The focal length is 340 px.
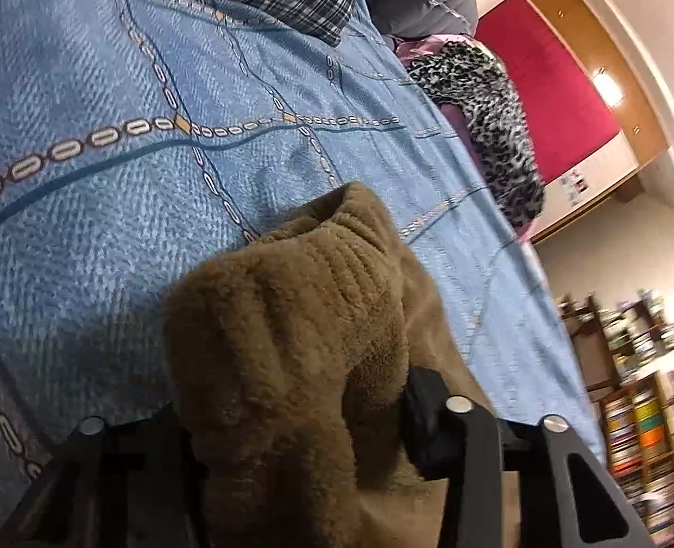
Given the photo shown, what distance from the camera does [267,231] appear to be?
160 millimetres

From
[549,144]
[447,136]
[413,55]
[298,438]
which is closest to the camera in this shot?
[298,438]

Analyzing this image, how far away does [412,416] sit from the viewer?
8.2 centimetres

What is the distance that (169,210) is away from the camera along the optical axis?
11.2 cm

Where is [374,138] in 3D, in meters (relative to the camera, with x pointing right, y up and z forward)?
(0.044, 0.154, 0.360)

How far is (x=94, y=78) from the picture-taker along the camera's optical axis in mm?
90

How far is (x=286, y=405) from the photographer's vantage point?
0.065 metres

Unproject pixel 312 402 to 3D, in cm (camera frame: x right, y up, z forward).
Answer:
(-0.5, -2.8, 6.8)

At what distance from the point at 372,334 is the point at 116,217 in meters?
0.089

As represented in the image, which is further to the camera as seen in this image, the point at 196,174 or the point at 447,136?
the point at 447,136

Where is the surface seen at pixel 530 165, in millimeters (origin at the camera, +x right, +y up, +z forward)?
(676, 364, 971)

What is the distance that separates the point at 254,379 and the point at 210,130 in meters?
0.153

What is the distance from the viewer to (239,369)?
6.3cm

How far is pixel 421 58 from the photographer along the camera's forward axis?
3.500 ft

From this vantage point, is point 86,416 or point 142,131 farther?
point 142,131

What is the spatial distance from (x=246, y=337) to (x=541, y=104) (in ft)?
12.200

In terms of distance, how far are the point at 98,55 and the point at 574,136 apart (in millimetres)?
3837

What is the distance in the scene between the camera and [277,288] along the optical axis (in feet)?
0.241

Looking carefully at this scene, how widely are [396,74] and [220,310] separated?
679 millimetres

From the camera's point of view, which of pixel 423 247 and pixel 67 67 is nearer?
pixel 67 67

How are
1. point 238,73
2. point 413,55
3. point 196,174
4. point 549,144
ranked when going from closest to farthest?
point 196,174
point 238,73
point 413,55
point 549,144

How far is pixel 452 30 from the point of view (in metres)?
1.487

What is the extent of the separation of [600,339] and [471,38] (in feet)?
9.491
